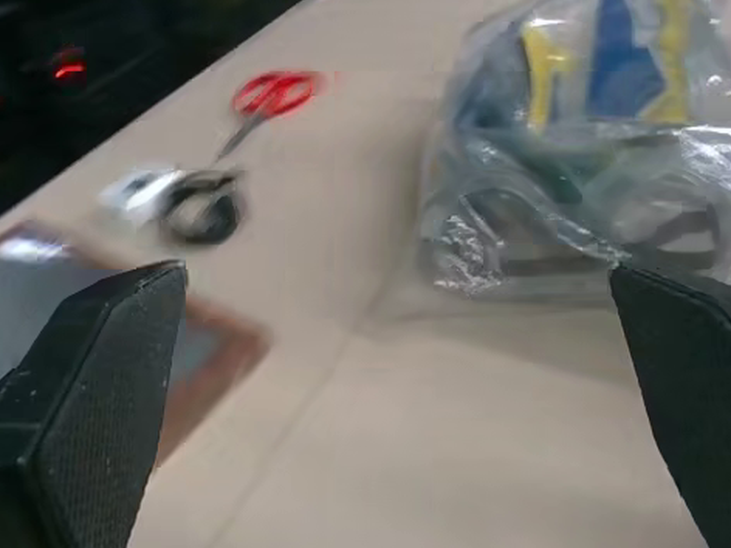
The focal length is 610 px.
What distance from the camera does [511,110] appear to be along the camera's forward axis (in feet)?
1.117

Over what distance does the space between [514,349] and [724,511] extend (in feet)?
0.742

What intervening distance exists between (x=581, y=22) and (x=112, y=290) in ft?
1.156

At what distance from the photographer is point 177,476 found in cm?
27.8

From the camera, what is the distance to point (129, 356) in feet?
0.251

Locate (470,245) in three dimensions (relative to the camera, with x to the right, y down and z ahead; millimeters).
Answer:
(58, -16, 347)

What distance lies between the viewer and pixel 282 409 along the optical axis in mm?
298

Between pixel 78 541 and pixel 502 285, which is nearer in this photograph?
pixel 78 541

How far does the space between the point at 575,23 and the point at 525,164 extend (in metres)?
0.102

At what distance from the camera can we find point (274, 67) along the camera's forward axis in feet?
2.135

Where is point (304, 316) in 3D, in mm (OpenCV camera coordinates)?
(-34, 23, 341)

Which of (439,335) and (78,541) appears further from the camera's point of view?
(439,335)

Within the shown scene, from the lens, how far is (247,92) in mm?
607

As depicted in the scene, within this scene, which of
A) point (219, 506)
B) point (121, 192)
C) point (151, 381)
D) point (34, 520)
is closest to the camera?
point (34, 520)

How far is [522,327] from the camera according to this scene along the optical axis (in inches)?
11.99

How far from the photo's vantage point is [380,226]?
386mm

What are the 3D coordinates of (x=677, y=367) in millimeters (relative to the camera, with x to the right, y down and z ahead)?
(42, 12, 84)

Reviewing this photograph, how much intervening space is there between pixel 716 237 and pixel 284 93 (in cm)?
40.9

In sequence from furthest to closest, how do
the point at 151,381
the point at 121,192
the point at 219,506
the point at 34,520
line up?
the point at 121,192, the point at 219,506, the point at 151,381, the point at 34,520

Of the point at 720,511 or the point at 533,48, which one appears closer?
the point at 720,511

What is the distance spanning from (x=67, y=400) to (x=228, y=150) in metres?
0.470

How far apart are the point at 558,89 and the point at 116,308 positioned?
1.045ft

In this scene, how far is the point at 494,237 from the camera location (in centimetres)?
34.2
